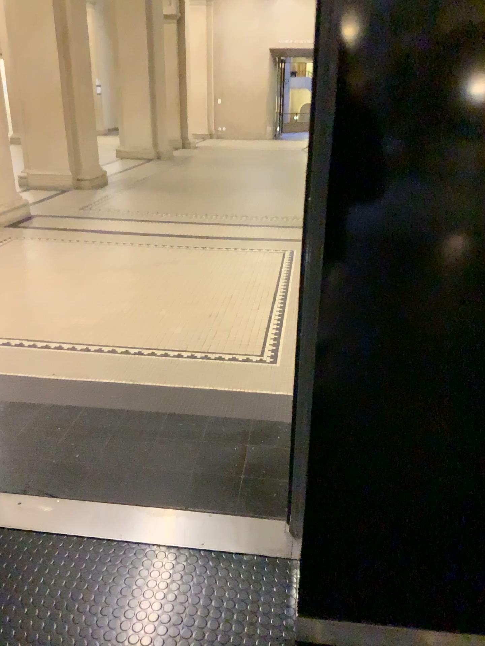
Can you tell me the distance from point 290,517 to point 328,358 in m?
0.89

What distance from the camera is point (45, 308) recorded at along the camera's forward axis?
3746 mm

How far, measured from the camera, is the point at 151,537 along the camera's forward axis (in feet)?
5.93

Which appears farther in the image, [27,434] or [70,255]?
[70,255]

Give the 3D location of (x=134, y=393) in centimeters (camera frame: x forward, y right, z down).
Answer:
(267, -53, 39)

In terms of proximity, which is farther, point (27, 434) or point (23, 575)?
point (27, 434)

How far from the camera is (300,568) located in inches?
58.7

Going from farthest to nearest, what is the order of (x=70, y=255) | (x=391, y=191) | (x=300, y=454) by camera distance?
(x=70, y=255), (x=300, y=454), (x=391, y=191)

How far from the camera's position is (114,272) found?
4.50 meters

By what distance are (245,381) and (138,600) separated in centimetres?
135

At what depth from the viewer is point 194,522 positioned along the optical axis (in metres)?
1.86

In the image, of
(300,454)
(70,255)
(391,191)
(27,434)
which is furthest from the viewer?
(70,255)

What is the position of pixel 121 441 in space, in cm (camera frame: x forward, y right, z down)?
(230, -51, 54)

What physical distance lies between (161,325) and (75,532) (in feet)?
5.87

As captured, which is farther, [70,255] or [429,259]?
[70,255]

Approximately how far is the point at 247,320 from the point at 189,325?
1.27ft

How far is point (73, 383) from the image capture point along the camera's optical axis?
9.00ft

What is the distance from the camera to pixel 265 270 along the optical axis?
4.57 meters

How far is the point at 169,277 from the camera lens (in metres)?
4.38

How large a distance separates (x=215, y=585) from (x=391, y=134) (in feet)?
4.54

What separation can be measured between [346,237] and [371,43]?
0.35 metres

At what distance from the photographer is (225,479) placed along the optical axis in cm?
208

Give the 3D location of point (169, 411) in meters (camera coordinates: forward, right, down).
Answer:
(2.54, -0.34, 0.45)
